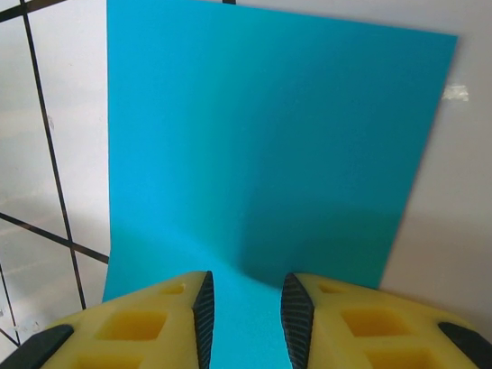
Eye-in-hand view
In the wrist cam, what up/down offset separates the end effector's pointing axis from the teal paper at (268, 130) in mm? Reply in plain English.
About 40 mm up.

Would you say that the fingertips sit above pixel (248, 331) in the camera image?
Yes.

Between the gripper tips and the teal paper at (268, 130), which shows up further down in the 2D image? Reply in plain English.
In the 2D image, the gripper tips appear further down.

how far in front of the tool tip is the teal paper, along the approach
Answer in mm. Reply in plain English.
Roughly 11 mm.

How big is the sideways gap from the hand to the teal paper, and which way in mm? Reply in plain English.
3 mm to the right.

